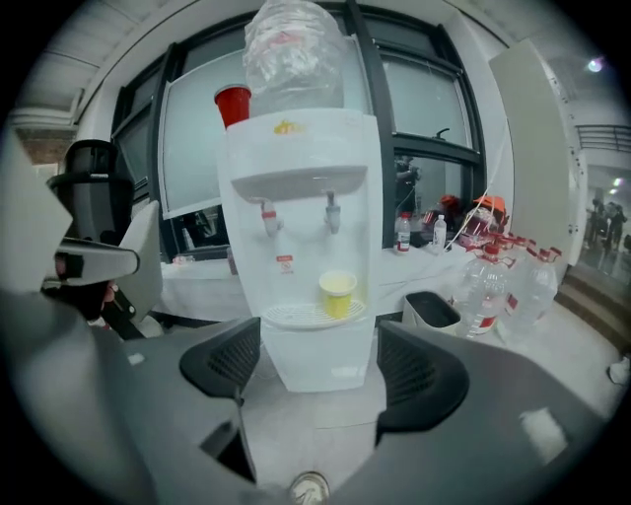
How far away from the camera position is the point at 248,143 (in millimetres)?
211

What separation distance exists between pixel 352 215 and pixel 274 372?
746 millimetres

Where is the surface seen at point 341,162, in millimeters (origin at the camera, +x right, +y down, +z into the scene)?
(41, -146, 228)

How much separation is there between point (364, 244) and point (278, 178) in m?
0.21

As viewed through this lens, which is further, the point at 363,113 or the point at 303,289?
the point at 303,289

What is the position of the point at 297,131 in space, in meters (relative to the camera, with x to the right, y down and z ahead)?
(-0.033, -0.194, 0.208)

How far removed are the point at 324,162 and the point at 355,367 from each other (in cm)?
55.6

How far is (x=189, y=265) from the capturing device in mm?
863

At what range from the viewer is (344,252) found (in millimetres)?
307

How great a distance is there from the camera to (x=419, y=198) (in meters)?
1.23

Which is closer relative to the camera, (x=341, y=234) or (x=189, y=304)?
(x=341, y=234)

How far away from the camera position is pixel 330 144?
0.22 m

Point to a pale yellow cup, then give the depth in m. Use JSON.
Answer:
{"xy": [338, 293], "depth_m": 0.274}

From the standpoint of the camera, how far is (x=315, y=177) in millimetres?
257

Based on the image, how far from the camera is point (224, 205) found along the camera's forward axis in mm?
244

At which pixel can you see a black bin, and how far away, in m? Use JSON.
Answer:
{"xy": [431, 311], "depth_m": 0.623}

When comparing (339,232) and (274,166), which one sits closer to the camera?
(274,166)

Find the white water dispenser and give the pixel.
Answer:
(301, 179)

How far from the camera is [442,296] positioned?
68.3 centimetres

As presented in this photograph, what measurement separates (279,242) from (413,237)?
975 millimetres
